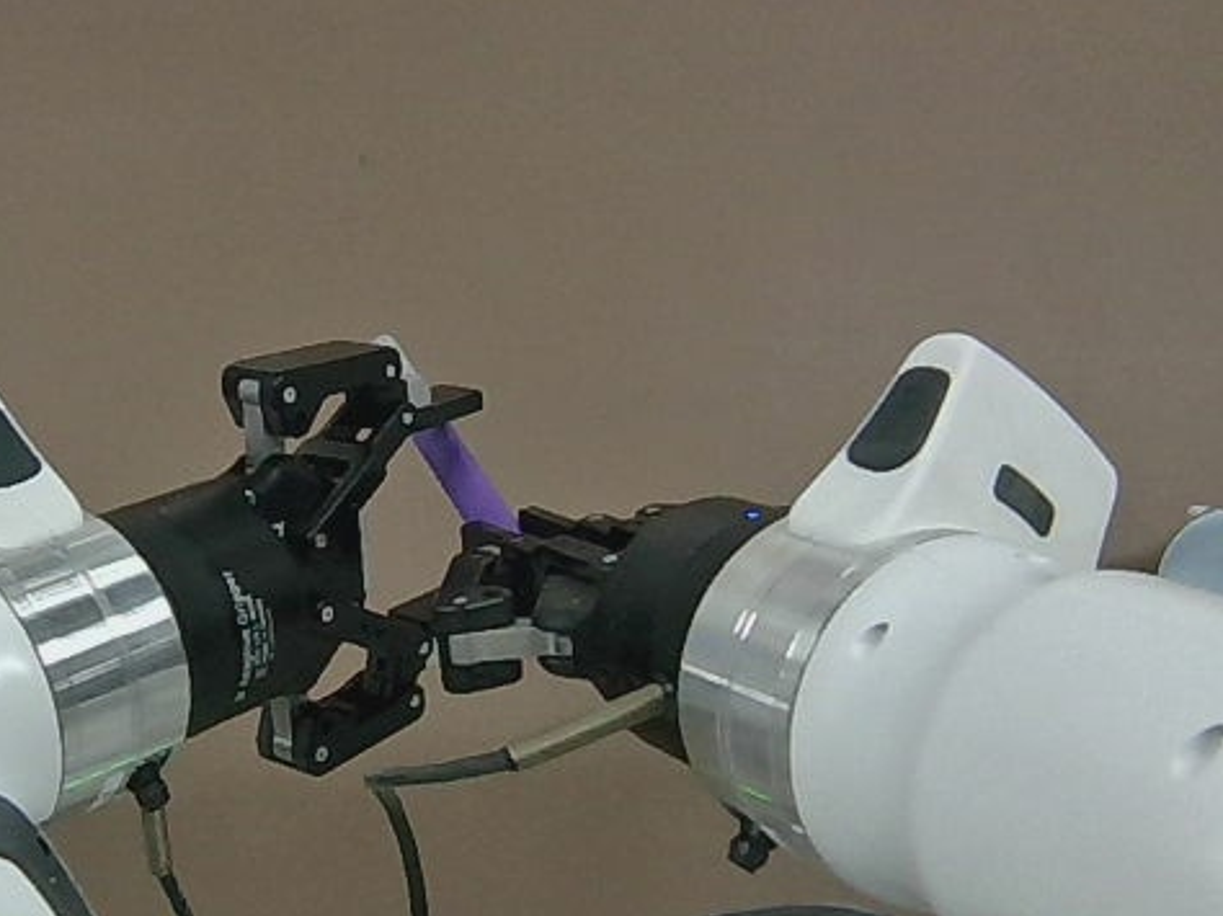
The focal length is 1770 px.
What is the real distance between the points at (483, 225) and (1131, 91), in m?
0.348
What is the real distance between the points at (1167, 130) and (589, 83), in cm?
30.2
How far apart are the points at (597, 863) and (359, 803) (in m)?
0.119
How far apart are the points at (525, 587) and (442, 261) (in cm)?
36.0
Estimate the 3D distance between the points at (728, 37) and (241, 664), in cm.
53.2
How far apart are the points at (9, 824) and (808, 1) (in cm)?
66.7
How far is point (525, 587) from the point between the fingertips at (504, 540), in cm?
5.3
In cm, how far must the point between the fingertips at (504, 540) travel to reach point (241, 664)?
12.4
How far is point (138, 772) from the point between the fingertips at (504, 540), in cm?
16.9
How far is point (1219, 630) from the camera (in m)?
0.327
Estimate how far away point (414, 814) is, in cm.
85.9
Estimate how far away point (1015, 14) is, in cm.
92.7
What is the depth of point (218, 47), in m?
0.923
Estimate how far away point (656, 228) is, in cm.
90.1
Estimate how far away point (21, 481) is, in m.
0.522
